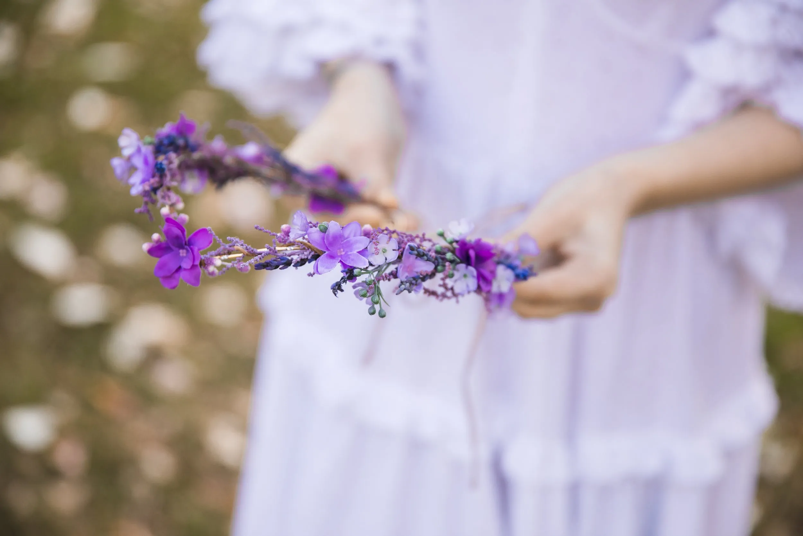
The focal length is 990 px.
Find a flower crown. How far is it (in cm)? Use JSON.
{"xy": [304, 236], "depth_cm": 41.4}
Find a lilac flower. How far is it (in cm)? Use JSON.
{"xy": [179, 255], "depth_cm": 42.2}
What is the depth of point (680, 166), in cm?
59.2
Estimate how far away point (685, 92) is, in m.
0.626
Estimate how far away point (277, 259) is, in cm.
40.9
